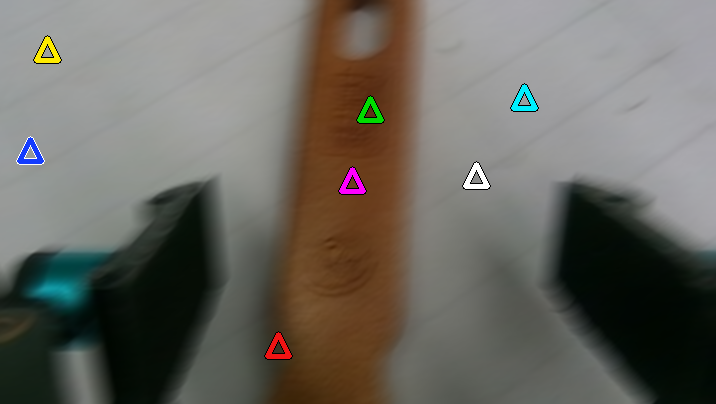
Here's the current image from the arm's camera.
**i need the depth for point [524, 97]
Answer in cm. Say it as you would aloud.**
Twelve centimetres

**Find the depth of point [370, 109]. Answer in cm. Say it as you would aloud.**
Eleven centimetres

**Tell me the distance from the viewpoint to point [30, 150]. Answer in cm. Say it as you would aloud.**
Twelve centimetres

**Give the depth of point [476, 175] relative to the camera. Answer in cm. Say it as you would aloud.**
Eleven centimetres

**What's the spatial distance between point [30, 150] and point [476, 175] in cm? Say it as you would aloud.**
Eleven centimetres

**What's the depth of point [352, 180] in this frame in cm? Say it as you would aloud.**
Ten centimetres

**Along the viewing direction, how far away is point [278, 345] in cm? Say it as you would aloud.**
Ten centimetres

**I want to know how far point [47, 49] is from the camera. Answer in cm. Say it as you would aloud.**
Twelve centimetres

